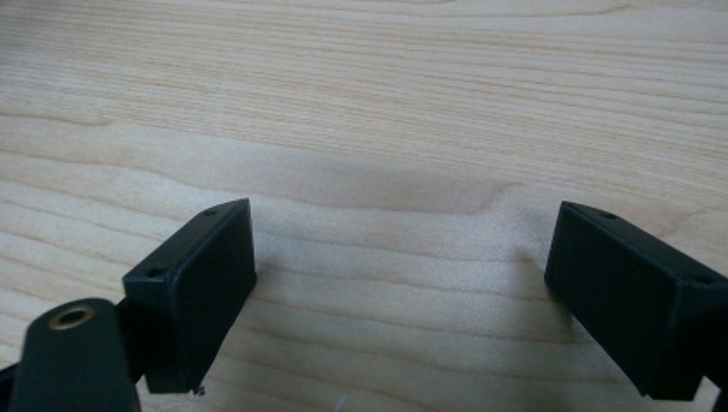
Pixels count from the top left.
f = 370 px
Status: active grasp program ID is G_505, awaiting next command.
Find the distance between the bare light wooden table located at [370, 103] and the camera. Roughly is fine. About 0.15 m
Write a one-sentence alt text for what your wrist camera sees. Two black gripper fingers over a pale surface with wood grain.
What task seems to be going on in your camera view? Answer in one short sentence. No clear task is under way, as nothing is being held or handled.
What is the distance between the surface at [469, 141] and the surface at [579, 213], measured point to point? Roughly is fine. About 0.06 m
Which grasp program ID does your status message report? G_505
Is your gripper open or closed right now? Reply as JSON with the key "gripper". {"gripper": "open"}
